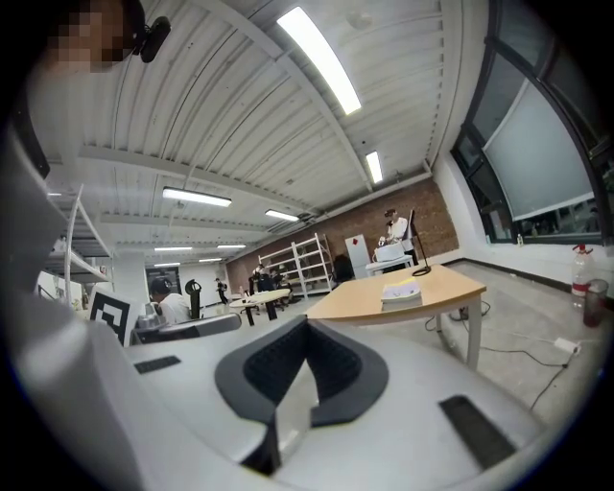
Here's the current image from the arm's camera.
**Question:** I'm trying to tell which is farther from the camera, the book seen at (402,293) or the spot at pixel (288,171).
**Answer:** spot at pixel (288,171)

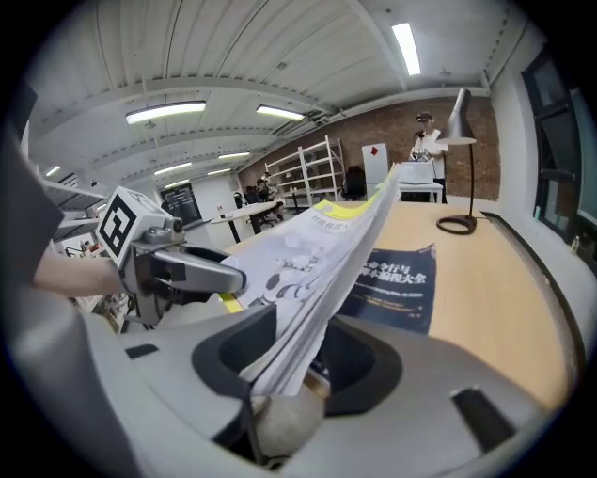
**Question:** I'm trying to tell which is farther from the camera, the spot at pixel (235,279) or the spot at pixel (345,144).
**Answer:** spot at pixel (345,144)

